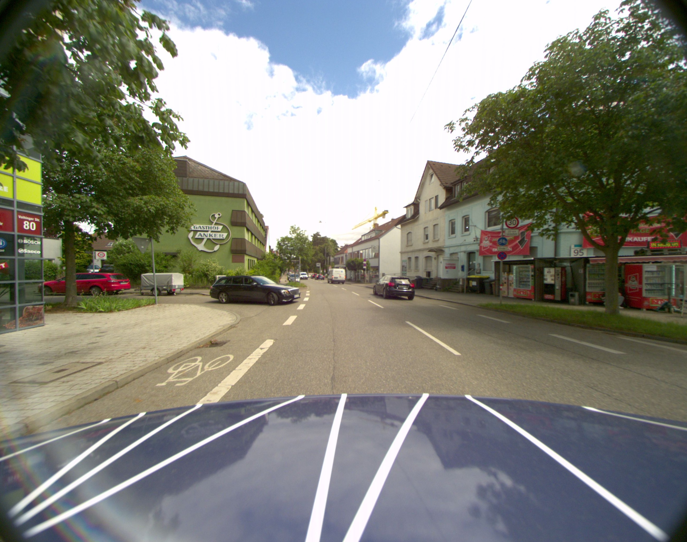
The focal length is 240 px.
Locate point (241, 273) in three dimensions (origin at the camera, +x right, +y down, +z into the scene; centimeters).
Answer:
(-939, 0, 2179)

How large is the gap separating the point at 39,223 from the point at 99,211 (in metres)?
2.57

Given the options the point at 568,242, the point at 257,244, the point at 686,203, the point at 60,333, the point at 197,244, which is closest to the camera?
the point at 686,203

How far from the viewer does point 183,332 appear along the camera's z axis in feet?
23.8

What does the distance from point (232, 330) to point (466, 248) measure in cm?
1883

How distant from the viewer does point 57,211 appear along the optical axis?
8.72 metres

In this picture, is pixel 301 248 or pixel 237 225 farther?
pixel 301 248

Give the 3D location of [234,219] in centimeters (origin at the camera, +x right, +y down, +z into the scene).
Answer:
(-1112, -548, 2443)

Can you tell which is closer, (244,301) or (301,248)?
(244,301)

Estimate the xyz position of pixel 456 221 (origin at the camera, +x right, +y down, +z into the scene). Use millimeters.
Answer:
(9717, -4516, 21021)

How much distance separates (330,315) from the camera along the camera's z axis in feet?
30.9

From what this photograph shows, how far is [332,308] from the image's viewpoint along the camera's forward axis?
1097 centimetres

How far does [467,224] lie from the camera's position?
2313cm

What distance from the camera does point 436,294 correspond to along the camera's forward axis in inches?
730

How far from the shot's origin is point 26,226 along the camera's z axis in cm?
677

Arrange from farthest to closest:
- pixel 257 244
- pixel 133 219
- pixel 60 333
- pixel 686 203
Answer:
pixel 257 244
pixel 133 219
pixel 60 333
pixel 686 203

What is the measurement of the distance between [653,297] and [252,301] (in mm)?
17793

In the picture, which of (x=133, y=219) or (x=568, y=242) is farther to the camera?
(x=568, y=242)

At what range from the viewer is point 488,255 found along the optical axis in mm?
17643

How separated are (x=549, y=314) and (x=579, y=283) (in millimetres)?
5346

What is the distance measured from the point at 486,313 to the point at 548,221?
560 cm

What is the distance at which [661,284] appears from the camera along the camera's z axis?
399 inches

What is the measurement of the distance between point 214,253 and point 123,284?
329 inches
